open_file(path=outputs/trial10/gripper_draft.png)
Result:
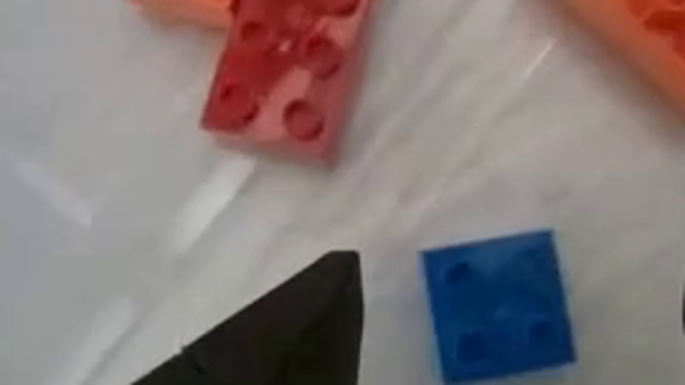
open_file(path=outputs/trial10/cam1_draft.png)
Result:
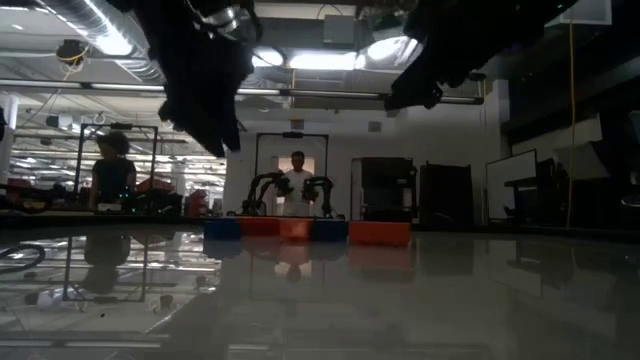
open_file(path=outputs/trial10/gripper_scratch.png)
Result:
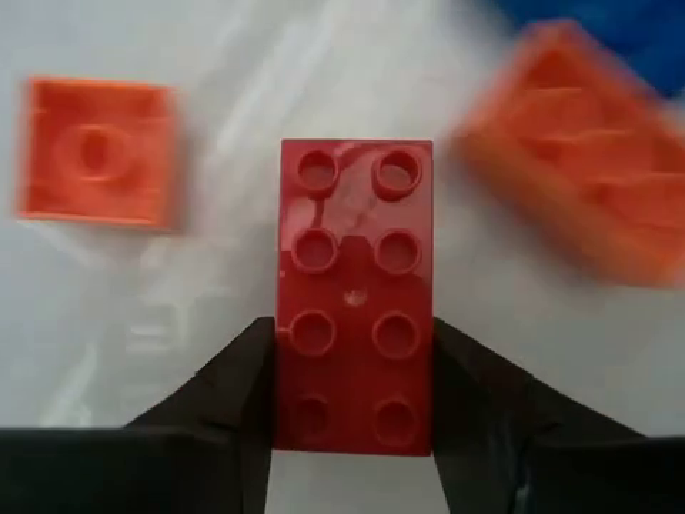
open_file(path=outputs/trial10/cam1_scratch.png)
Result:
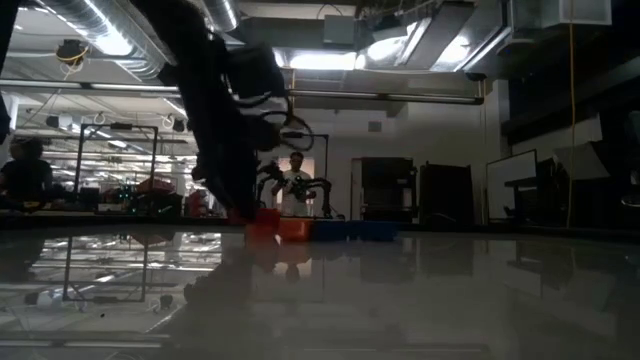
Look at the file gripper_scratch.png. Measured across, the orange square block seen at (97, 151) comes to 33 mm.
